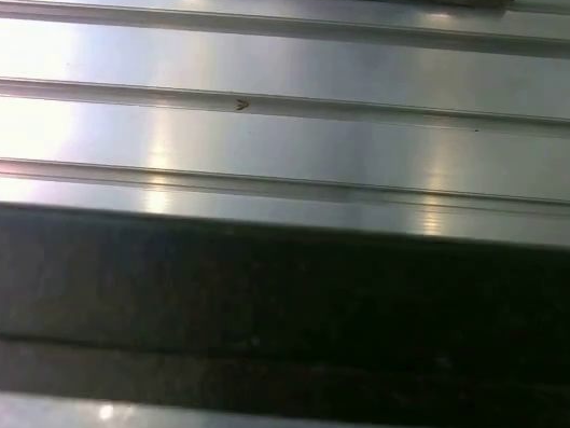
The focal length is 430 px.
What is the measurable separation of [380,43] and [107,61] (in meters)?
0.135

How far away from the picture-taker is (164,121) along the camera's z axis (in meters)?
0.206

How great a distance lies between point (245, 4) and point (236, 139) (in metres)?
0.068

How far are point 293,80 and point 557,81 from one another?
130 millimetres

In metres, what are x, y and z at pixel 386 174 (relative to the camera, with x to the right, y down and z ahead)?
(0.048, -0.019, 0.206)

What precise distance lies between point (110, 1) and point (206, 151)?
0.091 metres

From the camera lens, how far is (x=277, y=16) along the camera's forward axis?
214 mm

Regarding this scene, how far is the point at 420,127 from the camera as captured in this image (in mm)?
211

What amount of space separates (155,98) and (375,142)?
109mm

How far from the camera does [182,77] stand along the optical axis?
21.0 centimetres

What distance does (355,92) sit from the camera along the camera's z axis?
21.3 cm

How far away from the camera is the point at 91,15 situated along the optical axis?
0.211 meters

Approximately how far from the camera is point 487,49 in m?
0.219

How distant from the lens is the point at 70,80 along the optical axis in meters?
0.207

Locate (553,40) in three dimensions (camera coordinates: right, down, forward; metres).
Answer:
(0.132, -0.085, 0.218)

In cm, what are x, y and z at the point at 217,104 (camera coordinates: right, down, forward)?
(-3.3, -5.4, 21.0)

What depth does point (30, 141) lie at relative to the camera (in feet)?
0.658

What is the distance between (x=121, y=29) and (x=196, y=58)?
4.1cm
